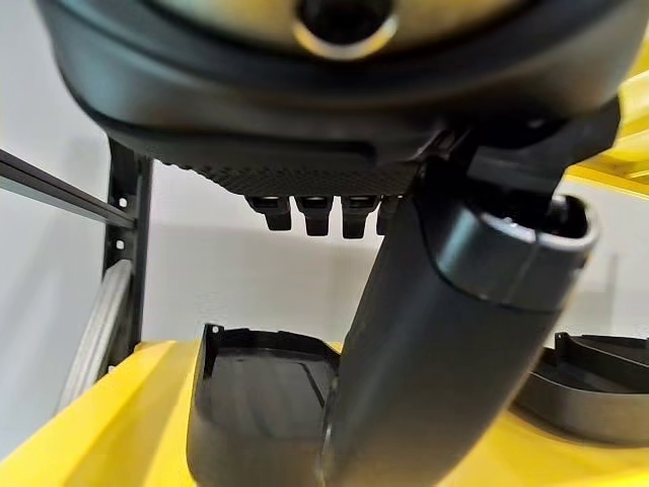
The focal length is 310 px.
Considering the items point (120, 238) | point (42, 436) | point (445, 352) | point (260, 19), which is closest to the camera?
point (260, 19)

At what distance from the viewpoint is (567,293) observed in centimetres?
6.0

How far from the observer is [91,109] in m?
0.058

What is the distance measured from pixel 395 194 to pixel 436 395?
5.4 cm

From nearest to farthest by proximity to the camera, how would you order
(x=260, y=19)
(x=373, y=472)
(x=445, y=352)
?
(x=260, y=19) < (x=445, y=352) < (x=373, y=472)

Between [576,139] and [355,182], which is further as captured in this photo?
[355,182]

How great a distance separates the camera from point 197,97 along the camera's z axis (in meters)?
0.053

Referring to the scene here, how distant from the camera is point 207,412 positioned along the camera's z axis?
0.581ft

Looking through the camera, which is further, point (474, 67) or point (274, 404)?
point (274, 404)

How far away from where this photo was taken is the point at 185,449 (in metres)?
0.154

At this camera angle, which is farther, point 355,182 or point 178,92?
point 355,182

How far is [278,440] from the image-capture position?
0.144 meters

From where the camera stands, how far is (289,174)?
7.7 cm

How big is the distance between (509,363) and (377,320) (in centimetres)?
3.0

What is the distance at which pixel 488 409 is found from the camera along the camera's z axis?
70 millimetres

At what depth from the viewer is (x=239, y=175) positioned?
3.08 inches

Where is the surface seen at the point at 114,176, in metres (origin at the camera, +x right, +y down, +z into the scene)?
(-0.355, -0.128, 0.487)

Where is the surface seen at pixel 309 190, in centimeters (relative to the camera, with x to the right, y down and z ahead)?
(-0.8, -1.9, 8.8)

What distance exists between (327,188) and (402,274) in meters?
0.033

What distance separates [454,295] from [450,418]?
3.3 cm

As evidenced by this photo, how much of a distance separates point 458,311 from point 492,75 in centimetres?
4.2

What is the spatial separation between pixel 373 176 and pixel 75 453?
0.633 ft

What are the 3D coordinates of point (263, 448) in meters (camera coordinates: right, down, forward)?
(-0.035, 0.088, 0.142)
